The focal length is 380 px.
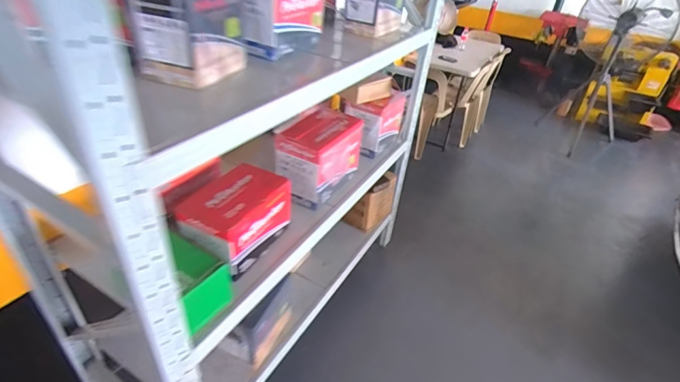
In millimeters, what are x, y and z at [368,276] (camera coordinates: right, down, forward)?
(145, 436, 1926)

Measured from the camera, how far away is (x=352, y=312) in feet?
5.77

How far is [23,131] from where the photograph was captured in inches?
33.42

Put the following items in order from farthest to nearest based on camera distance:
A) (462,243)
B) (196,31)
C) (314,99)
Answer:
(462,243) > (314,99) > (196,31)

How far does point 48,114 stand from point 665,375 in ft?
7.28

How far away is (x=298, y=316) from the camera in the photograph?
144.5 centimetres

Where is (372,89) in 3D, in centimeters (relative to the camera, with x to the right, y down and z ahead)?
(12.6, -39.7, 146.9)

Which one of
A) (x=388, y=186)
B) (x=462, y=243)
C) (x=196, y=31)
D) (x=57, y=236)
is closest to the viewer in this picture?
(x=196, y=31)

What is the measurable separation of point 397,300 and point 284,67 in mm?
1255

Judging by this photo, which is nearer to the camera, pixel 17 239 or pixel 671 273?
pixel 17 239

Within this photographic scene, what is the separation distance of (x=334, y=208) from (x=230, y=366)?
623mm

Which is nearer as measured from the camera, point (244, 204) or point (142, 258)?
point (142, 258)

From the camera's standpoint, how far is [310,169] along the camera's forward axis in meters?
1.23

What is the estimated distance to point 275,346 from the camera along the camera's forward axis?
4.371 feet

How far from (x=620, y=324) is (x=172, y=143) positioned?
2100 millimetres

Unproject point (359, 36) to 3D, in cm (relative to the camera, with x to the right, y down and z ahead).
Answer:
(6.6, -52.8, 129.2)

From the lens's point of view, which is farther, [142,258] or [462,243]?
[462,243]

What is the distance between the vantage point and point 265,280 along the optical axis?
1.05 meters

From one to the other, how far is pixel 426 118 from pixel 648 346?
176.8 centimetres

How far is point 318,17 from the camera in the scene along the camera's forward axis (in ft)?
3.58

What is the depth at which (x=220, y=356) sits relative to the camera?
3.995ft

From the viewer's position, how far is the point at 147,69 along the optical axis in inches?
32.97

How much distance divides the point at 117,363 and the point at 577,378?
1.83 metres
